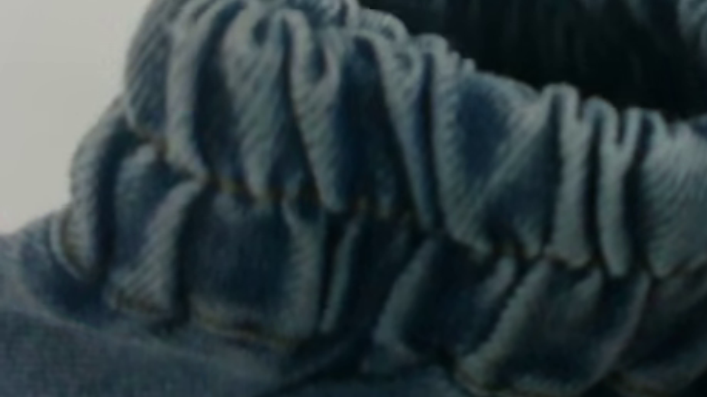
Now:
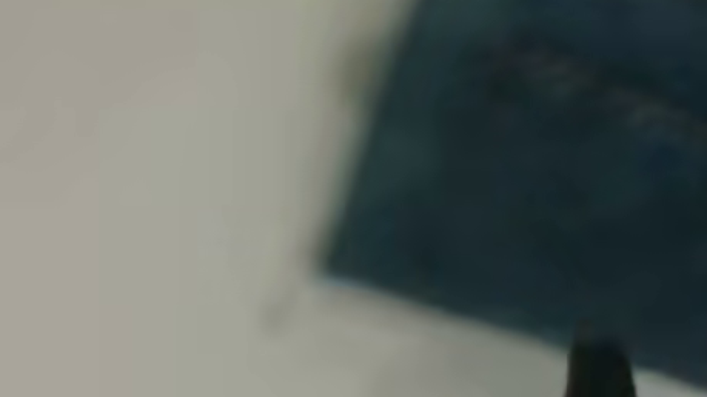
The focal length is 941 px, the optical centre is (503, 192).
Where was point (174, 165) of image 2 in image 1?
out of view
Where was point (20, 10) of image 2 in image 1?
out of view
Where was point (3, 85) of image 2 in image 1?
out of view
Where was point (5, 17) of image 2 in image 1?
out of view
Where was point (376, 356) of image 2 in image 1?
out of view
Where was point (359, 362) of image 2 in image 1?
out of view
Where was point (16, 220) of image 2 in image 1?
out of view
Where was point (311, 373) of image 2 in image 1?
out of view
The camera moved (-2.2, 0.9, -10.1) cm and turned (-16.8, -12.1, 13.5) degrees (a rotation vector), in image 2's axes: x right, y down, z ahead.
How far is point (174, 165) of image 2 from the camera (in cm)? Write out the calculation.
Same point in image 1: out of view, so can't triangulate
Depth by eye ≈ 32.0 cm
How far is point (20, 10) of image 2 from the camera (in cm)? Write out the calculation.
Same point in image 1: out of view, so can't triangulate
Depth by eye ≈ 32.2 cm
